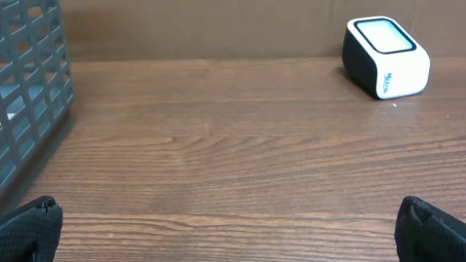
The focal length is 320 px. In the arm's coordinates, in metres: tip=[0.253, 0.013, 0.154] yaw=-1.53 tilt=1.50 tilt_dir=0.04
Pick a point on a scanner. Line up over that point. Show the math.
Scanner: pixel (387, 57)
Where the gripper would land: below the picture
Gap right in the picture ≈ 0.231 m
Gap up in the picture ≈ 0.355 m
Picture right, in the arm's axes = (cos(yaw), sin(yaw)) = (cos(-1.53), sin(-1.53)) = (0.041, -0.999)
Picture up, in the arm's axes = (-sin(yaw), cos(yaw)) = (0.999, 0.041)
Move = gap right · picture right + gap up · picture up = 0.231 · (0.041, -0.999) + 0.355 · (0.999, 0.041) = (0.364, -0.216) m
New position = tip + move = (0.253, 0.013) + (0.364, -0.216) = (0.617, -0.203) m
Distance to move = √(0.364² + (-0.216)²) = 0.423 m
Lined up before the move (within 0.02 m)? 0.423 ≥ 0.02, so no
